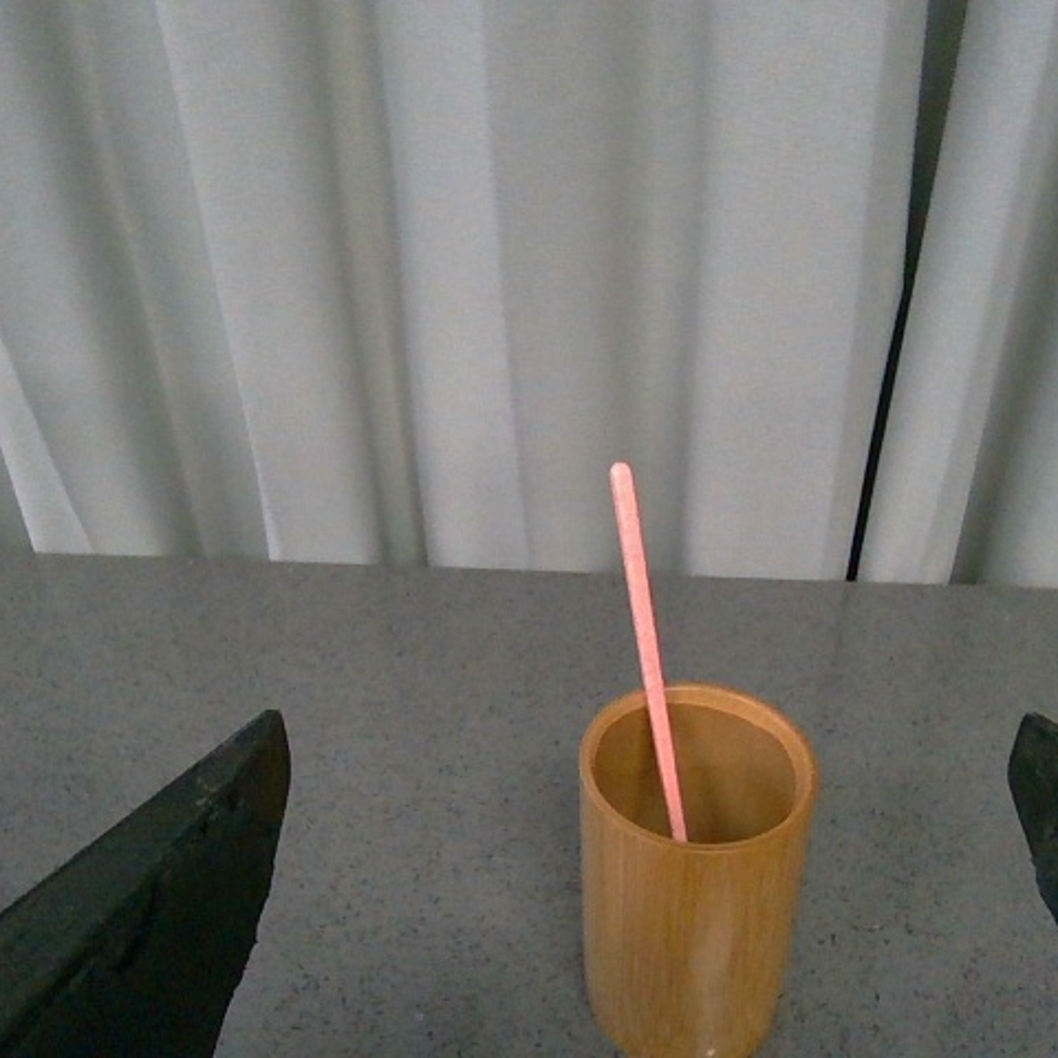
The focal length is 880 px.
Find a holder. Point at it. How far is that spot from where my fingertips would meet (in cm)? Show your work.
Where the fingertips would meet: pixel (630, 737), depth ≈ 10.0 cm
Holder: pixel (697, 873), depth ≈ 27.7 cm
Ahead = object depth − fingertip depth = 27.7 − 10.0 = 17.7 cm
Right of the fingertips ≈ 3.5 cm
Down from the fingertips ≈ 8.3 cm
Straight-line distance = √(ahead² + right² + down²) = √(17.7² + 3.5² + 8.3²) = 19.9 cm
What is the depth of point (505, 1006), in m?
0.362
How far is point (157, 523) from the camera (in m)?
0.694
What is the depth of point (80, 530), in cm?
68.0
